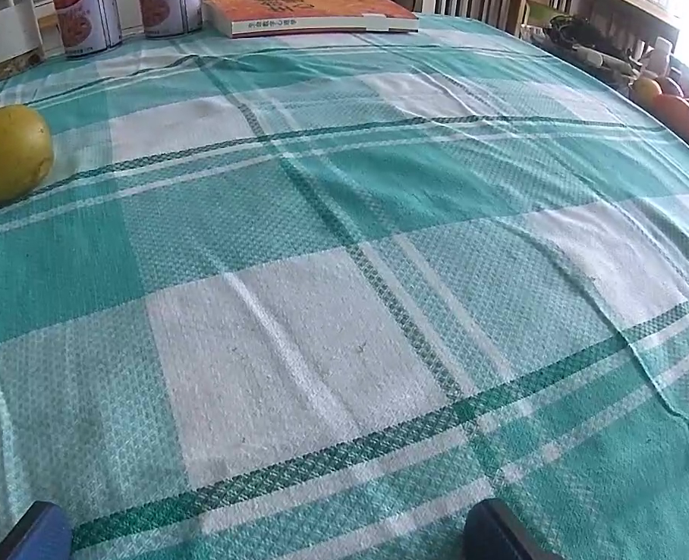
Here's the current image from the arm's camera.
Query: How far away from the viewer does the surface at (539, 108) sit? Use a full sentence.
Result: The surface at (539, 108) sits 13.3 inches from the camera.
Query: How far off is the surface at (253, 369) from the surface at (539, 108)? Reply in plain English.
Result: Straight-line distance, the surface at (539, 108) to the surface at (253, 369): 12.8 inches.
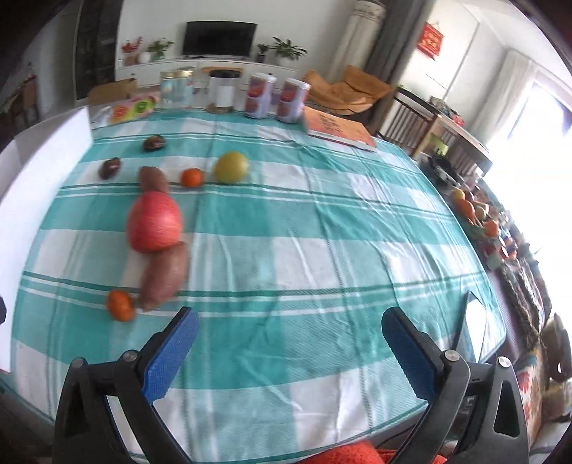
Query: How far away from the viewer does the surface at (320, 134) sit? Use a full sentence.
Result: The surface at (320, 134) sits 19.4 inches from the camera.
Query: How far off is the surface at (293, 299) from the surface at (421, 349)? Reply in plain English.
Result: Straight-line distance, the surface at (421, 349) to the surface at (293, 299): 6.8 inches.
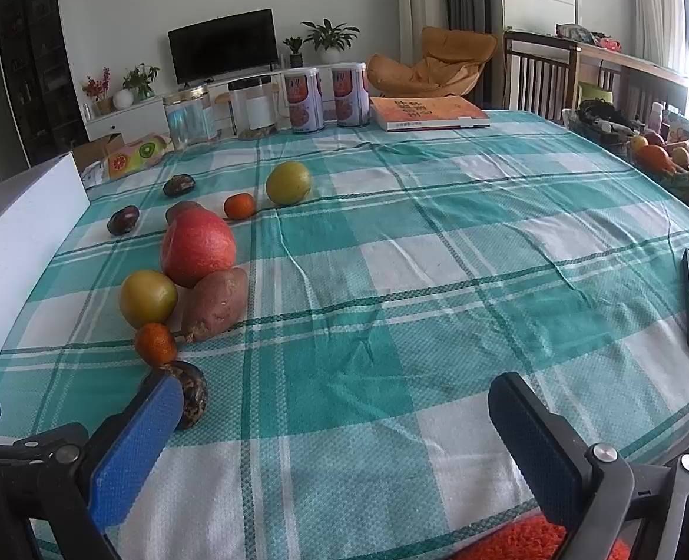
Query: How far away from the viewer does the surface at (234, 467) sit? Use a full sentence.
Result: The surface at (234, 467) sits 6.8 inches from the camera.
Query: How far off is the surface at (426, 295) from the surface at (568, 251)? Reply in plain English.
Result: Straight-line distance, the surface at (568, 251) to the surface at (426, 295): 6.3 inches.
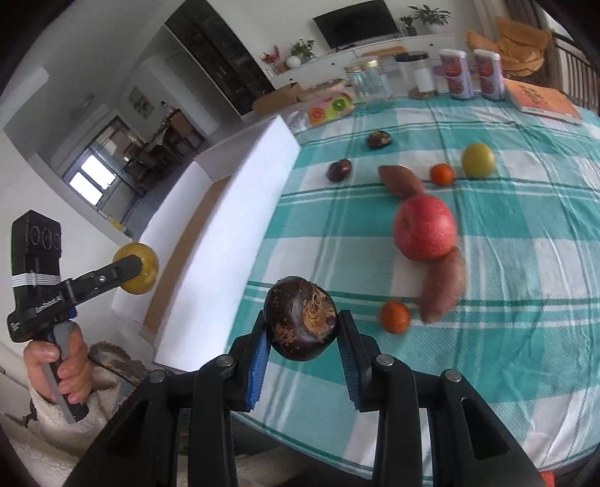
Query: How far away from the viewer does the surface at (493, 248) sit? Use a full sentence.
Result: The surface at (493, 248) sits 7.5 inches from the camera.
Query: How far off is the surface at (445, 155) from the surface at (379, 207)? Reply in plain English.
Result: Straight-line distance, the surface at (379, 207) to the surface at (445, 155): 5.9 inches.
